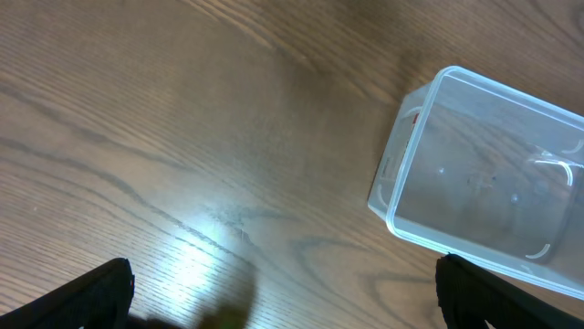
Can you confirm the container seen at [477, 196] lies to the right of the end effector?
yes
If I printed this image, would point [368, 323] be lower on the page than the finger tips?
yes
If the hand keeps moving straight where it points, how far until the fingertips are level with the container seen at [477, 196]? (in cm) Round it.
28 cm
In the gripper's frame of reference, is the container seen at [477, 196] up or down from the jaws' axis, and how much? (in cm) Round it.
15 cm down
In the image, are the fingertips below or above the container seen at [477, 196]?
below
